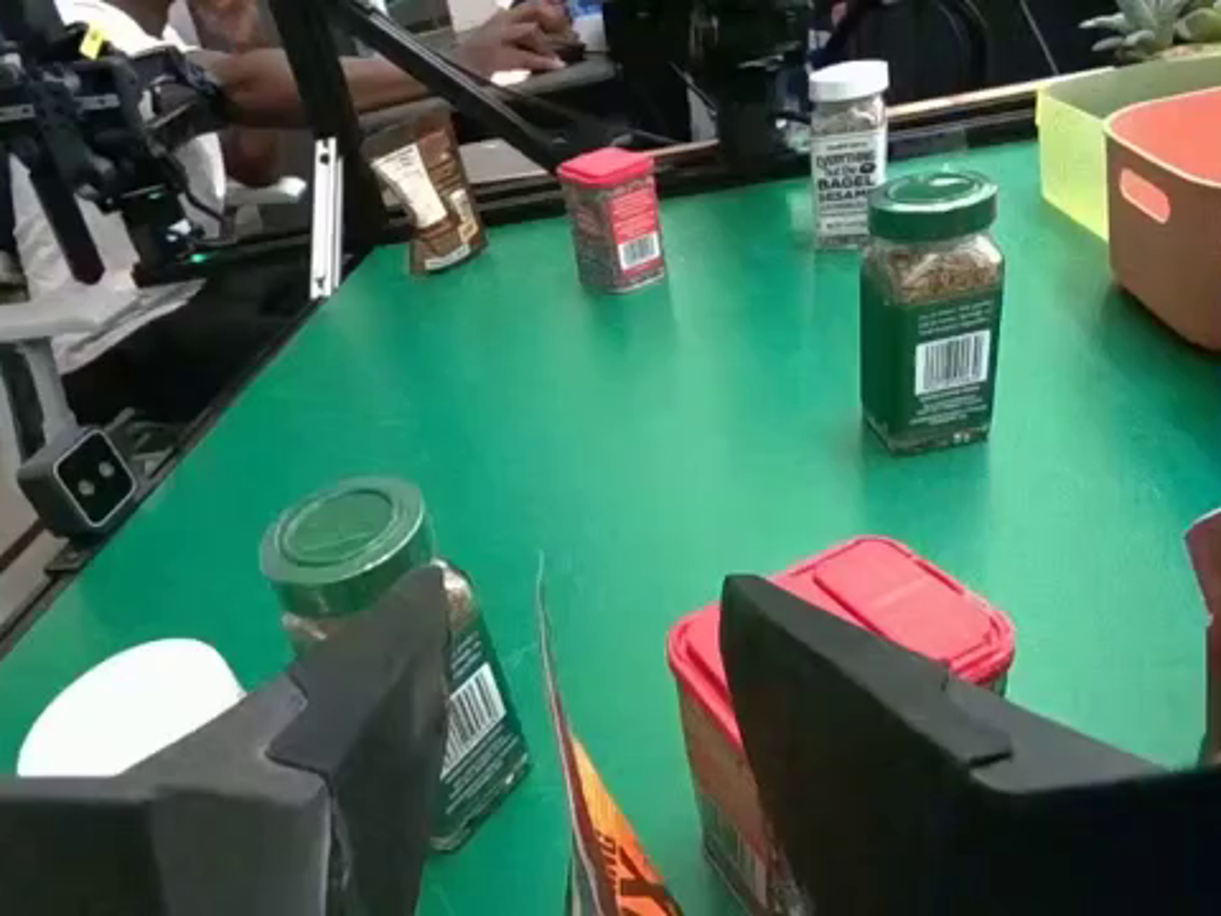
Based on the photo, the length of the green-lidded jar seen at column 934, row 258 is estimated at 110 millimeters.
